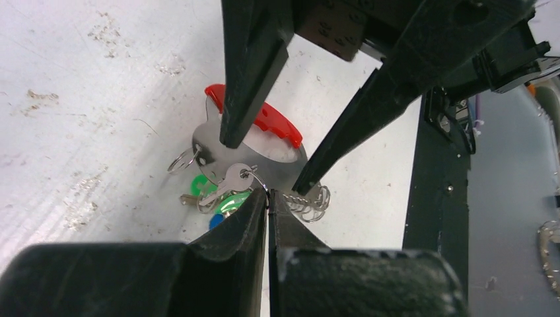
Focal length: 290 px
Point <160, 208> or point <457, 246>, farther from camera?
point <457, 246>
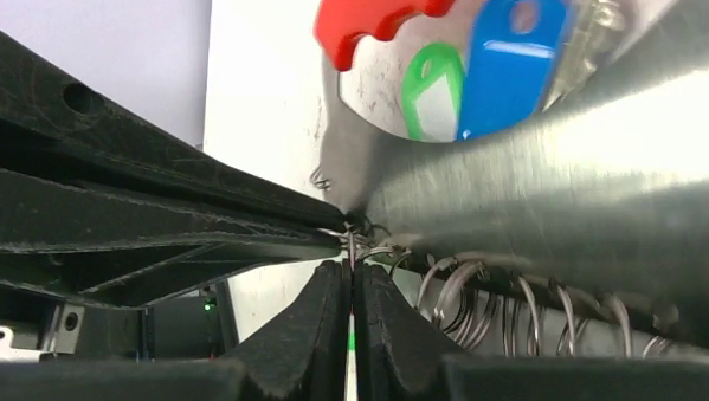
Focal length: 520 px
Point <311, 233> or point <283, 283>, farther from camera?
point <283, 283>
